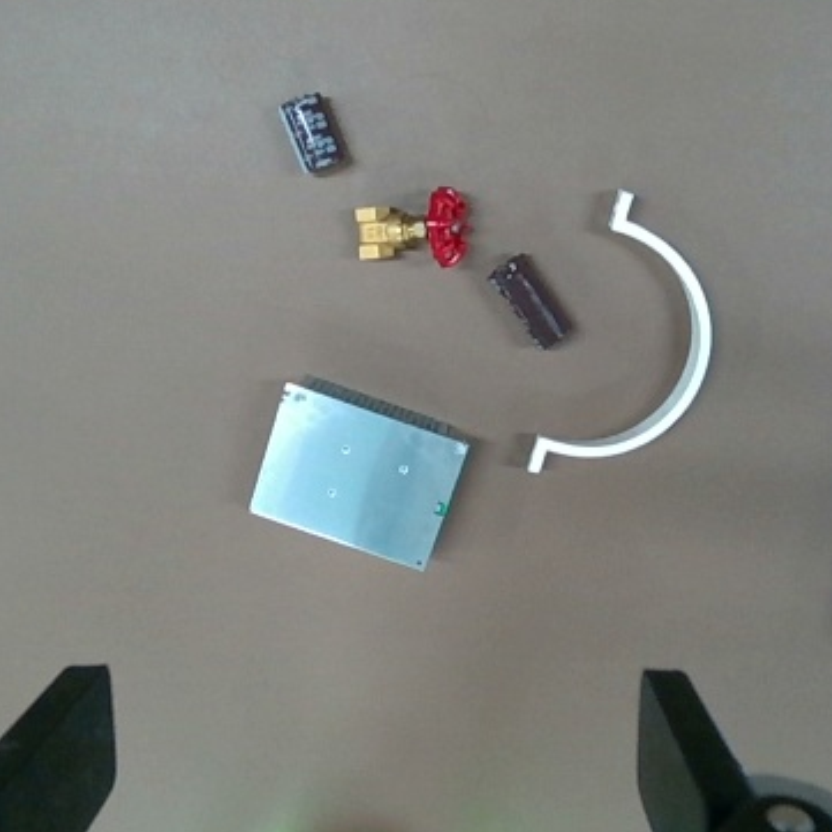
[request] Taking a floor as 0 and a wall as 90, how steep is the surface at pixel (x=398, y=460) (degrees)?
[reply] 0
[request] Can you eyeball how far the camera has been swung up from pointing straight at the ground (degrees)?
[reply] 15
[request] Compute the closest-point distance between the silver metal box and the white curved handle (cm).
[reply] 4.0
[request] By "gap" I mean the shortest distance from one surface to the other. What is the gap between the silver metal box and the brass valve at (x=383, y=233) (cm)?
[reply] 8.6
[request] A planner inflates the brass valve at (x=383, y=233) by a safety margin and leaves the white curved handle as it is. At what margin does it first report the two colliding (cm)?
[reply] 11.5
